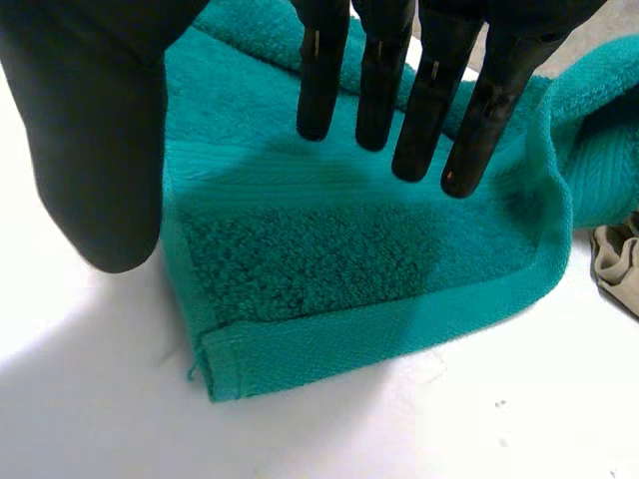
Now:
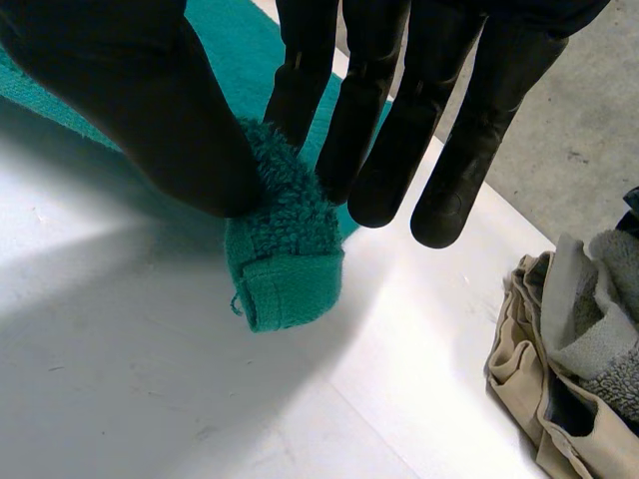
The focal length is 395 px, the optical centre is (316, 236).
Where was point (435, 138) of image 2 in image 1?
[465, 67]
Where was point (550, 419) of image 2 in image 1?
out of view
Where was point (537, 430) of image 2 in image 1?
out of view
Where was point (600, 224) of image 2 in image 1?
out of view
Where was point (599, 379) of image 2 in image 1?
out of view
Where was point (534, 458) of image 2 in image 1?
out of view
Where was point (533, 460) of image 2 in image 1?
out of view
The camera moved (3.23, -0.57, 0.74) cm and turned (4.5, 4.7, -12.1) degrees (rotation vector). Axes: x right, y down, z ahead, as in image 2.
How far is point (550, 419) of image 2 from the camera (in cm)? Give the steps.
Match in image 1: out of view, so can't triangulate
Estimated depth ≈ 19.0 cm
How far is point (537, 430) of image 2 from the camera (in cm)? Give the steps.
Match in image 1: out of view, so can't triangulate
Estimated depth ≈ 19.3 cm
